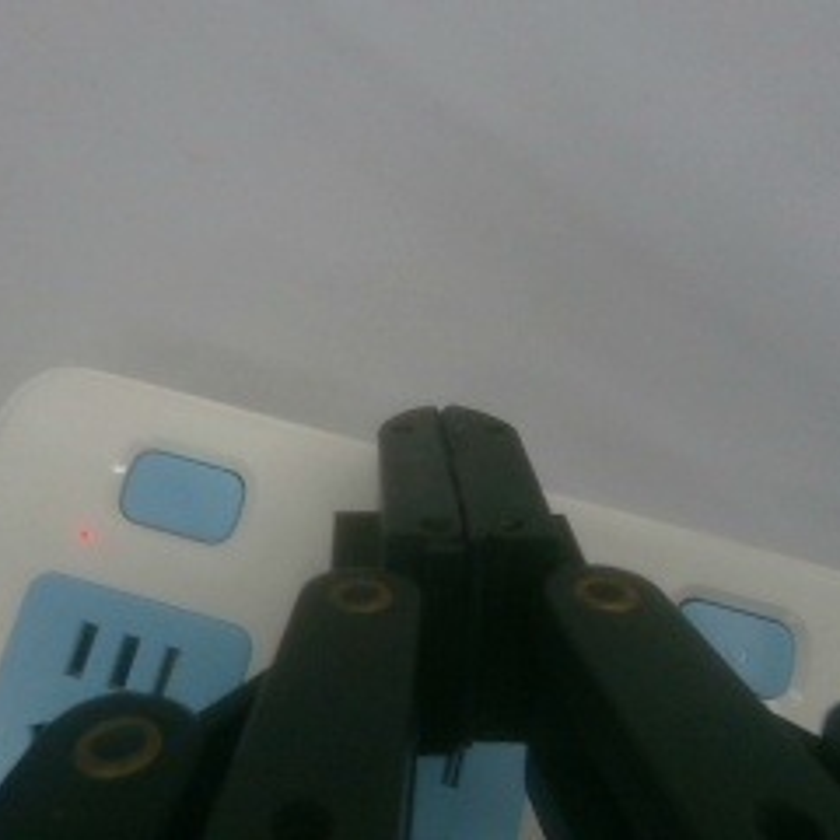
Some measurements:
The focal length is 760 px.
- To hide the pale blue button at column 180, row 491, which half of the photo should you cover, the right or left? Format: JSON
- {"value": "left"}
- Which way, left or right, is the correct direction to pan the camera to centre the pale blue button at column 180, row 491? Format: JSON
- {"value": "left"}
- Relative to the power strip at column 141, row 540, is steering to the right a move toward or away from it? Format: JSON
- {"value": "away from"}
